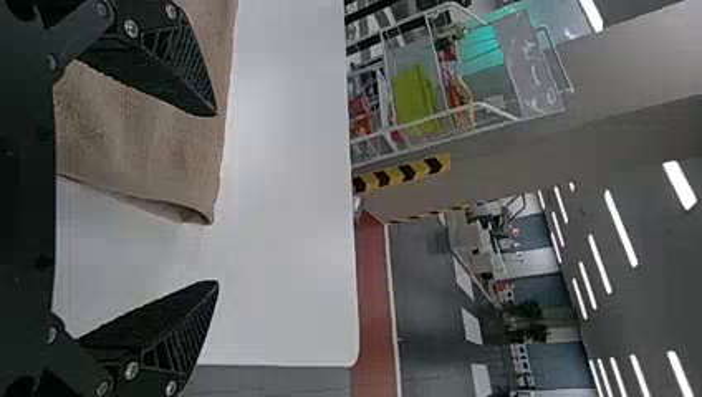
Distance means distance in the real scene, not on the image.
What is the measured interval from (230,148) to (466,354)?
602.2cm

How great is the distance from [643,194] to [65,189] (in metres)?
5.752

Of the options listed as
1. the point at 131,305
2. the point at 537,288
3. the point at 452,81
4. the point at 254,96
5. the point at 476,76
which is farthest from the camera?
the point at 537,288

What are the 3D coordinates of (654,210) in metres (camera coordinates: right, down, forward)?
(3.604, 0.168, 4.301)

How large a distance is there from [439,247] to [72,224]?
5.725 meters

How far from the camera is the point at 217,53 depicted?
37.4 centimetres

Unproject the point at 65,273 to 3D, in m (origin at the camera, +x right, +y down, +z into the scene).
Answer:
(-0.182, 0.048, 0.223)

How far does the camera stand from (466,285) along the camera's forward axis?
7.186 meters

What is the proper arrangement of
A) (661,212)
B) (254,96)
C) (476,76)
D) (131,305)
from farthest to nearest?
(661,212) > (476,76) > (254,96) > (131,305)

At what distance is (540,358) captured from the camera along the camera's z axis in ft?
40.059

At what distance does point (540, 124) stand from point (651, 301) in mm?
4661

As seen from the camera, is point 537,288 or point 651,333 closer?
point 651,333

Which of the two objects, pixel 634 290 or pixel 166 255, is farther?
pixel 634 290

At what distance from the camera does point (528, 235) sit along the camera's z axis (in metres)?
13.354

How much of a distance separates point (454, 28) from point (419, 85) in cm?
44.8

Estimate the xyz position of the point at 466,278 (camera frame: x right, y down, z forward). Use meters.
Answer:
(2.263, 1.690, 7.414)

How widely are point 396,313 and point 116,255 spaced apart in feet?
10.240

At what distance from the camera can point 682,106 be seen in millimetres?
1996

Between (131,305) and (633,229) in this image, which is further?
(633,229)

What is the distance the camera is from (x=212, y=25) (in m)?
0.382

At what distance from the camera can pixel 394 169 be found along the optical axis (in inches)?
100.73

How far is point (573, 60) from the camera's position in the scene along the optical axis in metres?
2.281

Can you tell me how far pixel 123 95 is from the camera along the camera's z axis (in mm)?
267
